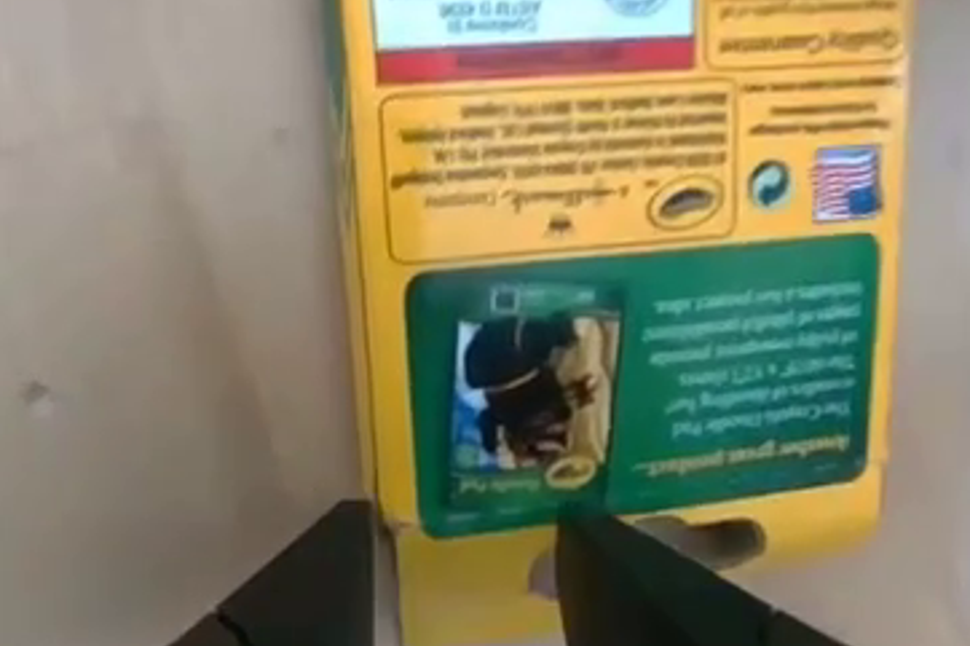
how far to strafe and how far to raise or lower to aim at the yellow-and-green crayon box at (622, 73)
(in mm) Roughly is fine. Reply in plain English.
The alignment correction needed for the yellow-and-green crayon box at (622, 73) in the gripper frame is 15 millimeters to the right and 55 millimeters up.
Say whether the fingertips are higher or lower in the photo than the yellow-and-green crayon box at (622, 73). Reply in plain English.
The fingertips are lower in the photo.
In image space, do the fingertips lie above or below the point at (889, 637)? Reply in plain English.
In the frame, the fingertips are above the point at (889, 637).
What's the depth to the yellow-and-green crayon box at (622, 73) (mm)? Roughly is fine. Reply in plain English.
The camera sees the yellow-and-green crayon box at (622, 73) at a depth of 98 millimeters.
